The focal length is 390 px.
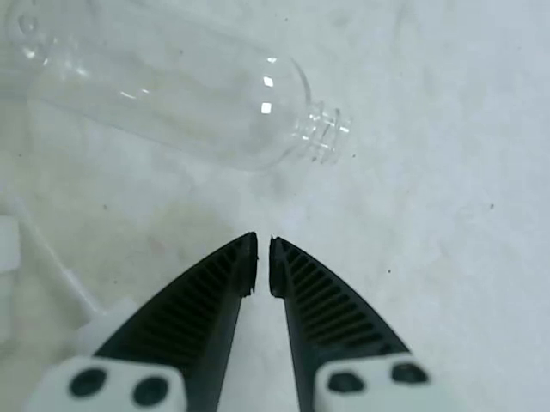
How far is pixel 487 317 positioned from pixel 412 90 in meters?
0.100

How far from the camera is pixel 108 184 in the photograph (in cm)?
14.7

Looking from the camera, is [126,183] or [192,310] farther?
[126,183]

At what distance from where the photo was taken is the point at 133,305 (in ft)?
0.467

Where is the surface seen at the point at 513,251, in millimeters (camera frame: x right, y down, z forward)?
(97, 19, 164)

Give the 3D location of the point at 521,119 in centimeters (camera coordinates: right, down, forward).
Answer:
(10.8, -3.9, 17.5)

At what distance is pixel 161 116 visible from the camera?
0.154 meters

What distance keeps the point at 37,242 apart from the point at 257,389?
9.6 centimetres

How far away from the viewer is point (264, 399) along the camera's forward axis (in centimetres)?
14.2

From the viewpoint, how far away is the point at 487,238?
0.535 feet

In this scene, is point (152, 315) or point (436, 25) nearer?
point (152, 315)

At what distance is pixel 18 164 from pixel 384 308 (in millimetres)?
149

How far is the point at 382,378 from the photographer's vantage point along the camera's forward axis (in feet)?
0.247

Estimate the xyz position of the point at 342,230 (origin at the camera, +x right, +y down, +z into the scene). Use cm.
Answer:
(2.4, 1.0, 15.6)

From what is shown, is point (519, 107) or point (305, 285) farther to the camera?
point (519, 107)

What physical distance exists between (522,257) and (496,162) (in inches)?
1.65

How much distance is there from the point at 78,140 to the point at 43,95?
2.2 centimetres

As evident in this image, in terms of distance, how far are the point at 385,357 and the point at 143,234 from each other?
0.328 ft

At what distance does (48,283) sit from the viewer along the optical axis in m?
0.139

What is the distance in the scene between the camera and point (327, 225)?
155 millimetres

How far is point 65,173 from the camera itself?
0.146 m
